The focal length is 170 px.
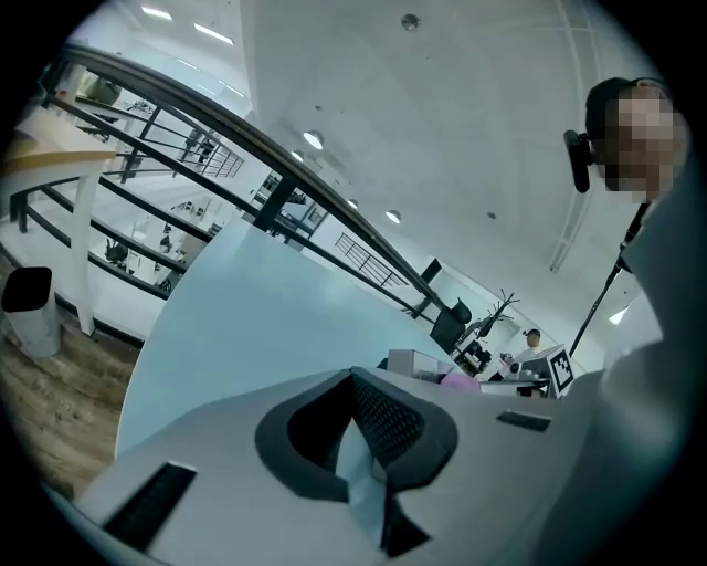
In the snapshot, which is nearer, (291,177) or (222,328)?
(222,328)

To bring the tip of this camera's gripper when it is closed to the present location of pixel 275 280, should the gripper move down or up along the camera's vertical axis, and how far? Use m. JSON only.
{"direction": "up", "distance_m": 0.058}

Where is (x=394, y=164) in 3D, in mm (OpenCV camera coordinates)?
(992, -2853, 3480)

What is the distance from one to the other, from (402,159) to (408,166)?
7.79 inches

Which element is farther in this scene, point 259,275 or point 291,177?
point 291,177

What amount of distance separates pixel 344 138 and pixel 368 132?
2.982ft

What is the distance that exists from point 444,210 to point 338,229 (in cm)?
436.5

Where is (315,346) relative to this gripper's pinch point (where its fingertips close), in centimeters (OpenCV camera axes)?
(-6.4, 4.1, 12.4)

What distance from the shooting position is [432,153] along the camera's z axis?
8.482 feet

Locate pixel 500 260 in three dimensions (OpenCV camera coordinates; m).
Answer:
(3.792, -0.574, 3.479)

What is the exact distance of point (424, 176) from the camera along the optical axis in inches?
128.10

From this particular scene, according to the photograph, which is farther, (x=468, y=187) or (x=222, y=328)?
(x=468, y=187)

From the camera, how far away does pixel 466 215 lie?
3.346m

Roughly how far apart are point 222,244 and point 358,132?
4483 millimetres

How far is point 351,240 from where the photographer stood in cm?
674.0

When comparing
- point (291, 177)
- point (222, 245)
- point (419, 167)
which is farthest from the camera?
point (419, 167)

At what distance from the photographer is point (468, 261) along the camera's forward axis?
13.797 ft

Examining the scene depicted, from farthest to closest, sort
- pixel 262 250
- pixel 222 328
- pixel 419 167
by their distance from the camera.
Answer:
pixel 419 167 → pixel 262 250 → pixel 222 328

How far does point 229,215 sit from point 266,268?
6.417m

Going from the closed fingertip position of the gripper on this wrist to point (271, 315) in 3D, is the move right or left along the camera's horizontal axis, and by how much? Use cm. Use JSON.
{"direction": "left", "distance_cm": 12.5}

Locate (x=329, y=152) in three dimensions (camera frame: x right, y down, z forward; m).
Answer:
(-0.739, -4.050, 4.394)

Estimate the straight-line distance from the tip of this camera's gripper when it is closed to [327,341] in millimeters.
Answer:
171

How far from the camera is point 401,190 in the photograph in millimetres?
4186

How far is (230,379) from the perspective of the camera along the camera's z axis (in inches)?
4.33

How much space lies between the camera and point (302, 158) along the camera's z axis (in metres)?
4.443

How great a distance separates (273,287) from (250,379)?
0.606 feet

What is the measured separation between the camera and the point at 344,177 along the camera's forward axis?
5.328 metres
